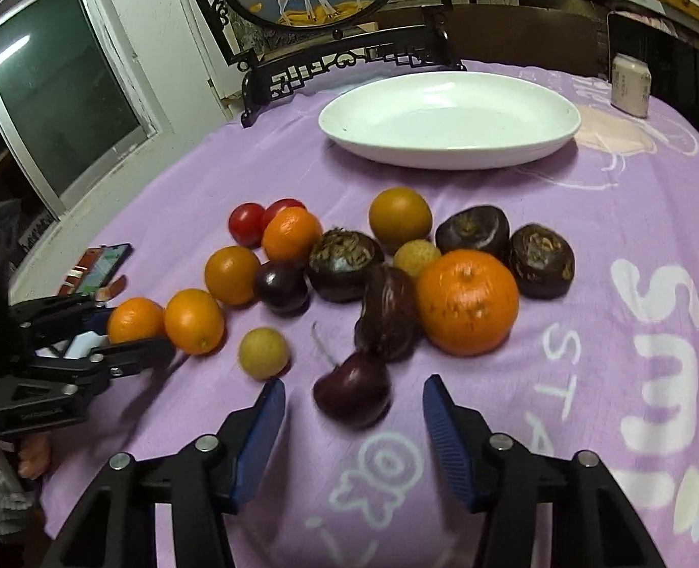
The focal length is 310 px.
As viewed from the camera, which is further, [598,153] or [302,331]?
[598,153]

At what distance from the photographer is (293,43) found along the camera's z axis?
1.139 meters

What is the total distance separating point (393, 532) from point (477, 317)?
0.285 ft

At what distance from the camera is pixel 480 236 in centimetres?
14.2

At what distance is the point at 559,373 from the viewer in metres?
0.108

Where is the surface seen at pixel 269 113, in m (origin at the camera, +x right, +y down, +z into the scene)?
(-0.144, -0.309, 0.490)

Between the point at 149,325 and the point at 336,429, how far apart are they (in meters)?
0.125

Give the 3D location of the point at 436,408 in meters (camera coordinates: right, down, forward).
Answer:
(0.030, 0.043, 0.099)

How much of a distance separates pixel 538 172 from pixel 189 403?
285 millimetres

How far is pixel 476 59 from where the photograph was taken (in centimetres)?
83.8

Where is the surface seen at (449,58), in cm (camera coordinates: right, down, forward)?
(16.0, -37.5, 39.6)

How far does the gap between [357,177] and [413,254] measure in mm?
125

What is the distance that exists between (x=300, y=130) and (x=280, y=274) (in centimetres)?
28.2

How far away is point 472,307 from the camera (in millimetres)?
109

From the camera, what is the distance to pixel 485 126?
0.256 metres

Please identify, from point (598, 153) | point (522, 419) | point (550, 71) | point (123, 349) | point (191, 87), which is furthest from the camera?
point (191, 87)

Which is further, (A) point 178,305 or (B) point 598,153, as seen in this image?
(B) point 598,153

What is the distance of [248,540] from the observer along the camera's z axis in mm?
92

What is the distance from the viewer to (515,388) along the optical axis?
0.111 metres

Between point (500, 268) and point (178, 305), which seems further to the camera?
point (178, 305)

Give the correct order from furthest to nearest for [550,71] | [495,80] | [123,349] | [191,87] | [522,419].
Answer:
1. [191,87]
2. [550,71]
3. [495,80]
4. [123,349]
5. [522,419]

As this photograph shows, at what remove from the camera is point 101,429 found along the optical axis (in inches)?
5.71

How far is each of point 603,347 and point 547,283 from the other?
4.2 centimetres
